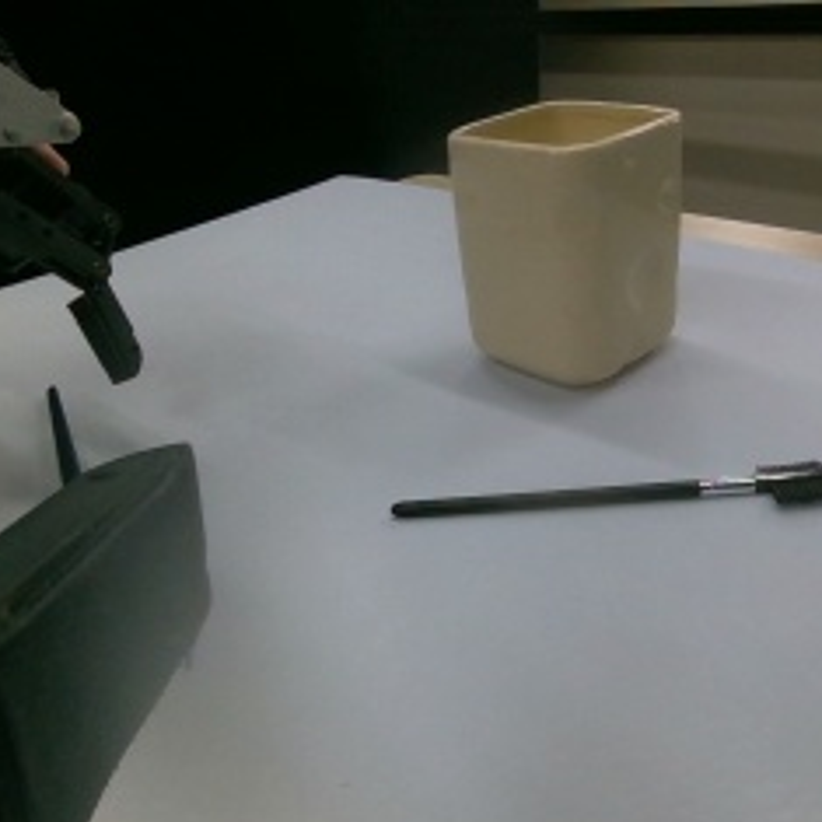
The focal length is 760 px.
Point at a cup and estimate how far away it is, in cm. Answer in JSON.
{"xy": [561, 166], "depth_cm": 28.9}
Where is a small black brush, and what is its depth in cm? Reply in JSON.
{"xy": [795, 480], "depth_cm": 27.2}
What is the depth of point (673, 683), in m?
0.211
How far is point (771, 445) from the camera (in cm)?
30.0
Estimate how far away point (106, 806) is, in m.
0.195
